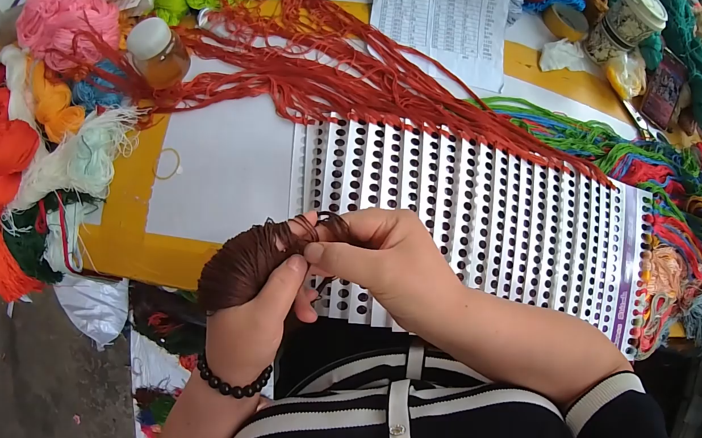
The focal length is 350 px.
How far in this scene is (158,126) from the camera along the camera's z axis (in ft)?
1.485

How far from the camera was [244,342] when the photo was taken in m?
0.235

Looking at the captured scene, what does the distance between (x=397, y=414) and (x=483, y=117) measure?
38.0 centimetres

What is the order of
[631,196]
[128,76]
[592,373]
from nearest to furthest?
[592,373] < [631,196] < [128,76]

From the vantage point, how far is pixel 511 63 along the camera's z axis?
47.7 cm

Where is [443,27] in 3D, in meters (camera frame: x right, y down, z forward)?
(0.138, -0.297, 0.471)

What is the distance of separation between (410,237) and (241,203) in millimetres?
255

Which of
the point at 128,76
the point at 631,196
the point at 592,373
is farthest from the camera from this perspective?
the point at 128,76

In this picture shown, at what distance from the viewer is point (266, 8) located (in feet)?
1.616

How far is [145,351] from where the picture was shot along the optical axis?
0.973 meters

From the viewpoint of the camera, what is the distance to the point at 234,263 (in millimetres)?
237

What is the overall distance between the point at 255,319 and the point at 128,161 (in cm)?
36.7

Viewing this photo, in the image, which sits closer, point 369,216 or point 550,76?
point 369,216

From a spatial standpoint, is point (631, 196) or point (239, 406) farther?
point (631, 196)

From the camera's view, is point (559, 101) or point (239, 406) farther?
point (559, 101)

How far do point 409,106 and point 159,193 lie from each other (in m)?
0.352

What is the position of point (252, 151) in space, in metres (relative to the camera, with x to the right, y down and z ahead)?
(-0.127, -0.090, 0.441)

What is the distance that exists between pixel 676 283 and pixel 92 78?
96.7cm

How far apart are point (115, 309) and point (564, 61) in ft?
3.838

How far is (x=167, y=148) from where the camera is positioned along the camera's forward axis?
1.453 ft

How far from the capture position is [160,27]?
375 mm

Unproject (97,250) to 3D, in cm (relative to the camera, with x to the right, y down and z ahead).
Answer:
(-36.3, 3.4, 40.9)

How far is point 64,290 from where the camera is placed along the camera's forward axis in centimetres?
70.8
